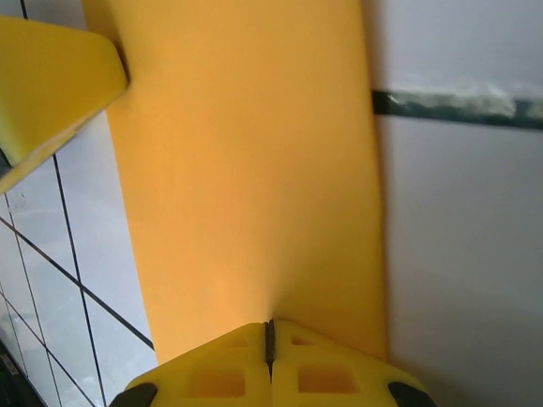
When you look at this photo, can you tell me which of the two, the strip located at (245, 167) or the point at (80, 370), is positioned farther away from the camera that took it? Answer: the point at (80, 370)
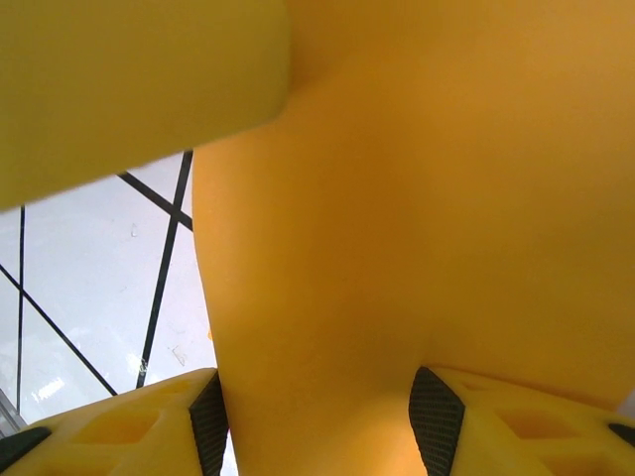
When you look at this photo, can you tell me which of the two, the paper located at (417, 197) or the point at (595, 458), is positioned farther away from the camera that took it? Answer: the paper located at (417, 197)
